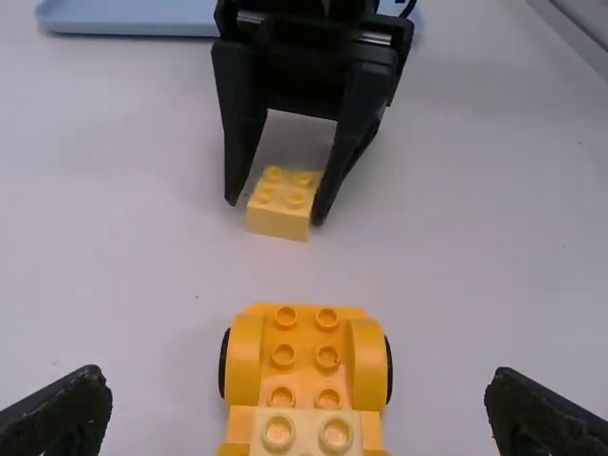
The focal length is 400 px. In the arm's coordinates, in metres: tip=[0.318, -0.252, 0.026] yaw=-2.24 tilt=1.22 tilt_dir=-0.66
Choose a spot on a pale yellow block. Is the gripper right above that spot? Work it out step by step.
Pale yellow block: pixel (308, 449)
Where the gripper would land: (299, 426)
Gap right in the image ≈ 0.002 m
Gap up in the image ≈ -0.006 m
Image right, in the arm's axes = (cos(yaw), sin(yaw)) = (cos(-2.24), sin(-2.24)) = (-0.620, -0.784)
Image up, in the arm's axes = (-sin(yaw), cos(yaw)) = (0.784, -0.620)
Move = gap right × image right + gap up × image up = 0.002 × (-0.620, -0.784) + (-0.006) × (0.784, -0.620) = (-0.006, 0.002) m
Goal = tip + move = (0.318, -0.252) + (-0.006, 0.002) = (0.312, -0.250) m
Distance to move = √((-0.006)² + 0.002²) = 0.006 m
Lined up (within 0.02 m)? 0.006 < 0.02, so yes
